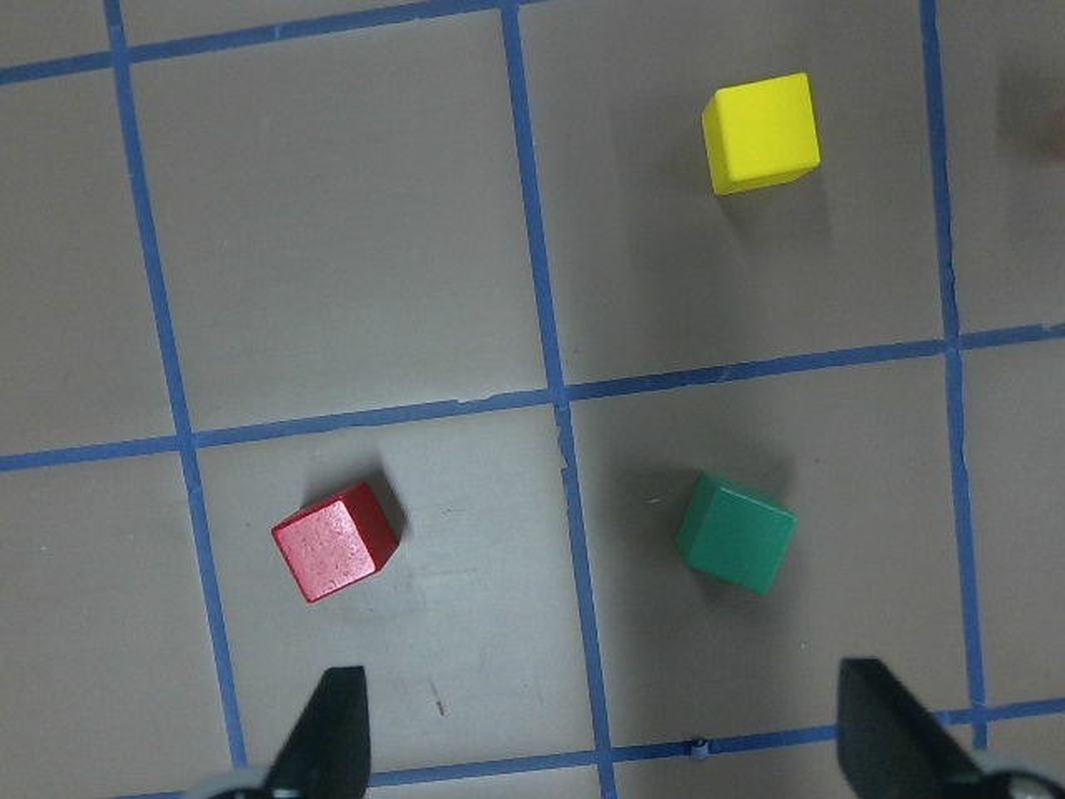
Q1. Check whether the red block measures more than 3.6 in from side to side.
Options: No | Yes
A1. No

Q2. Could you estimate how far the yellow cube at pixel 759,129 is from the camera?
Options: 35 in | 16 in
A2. 16 in

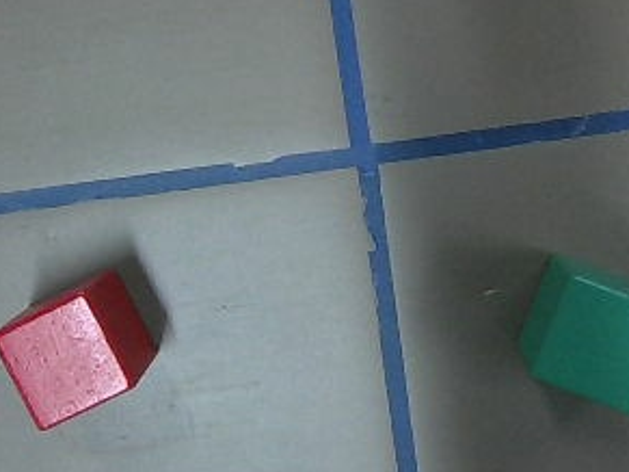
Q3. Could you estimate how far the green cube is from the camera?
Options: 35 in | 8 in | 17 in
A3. 17 in

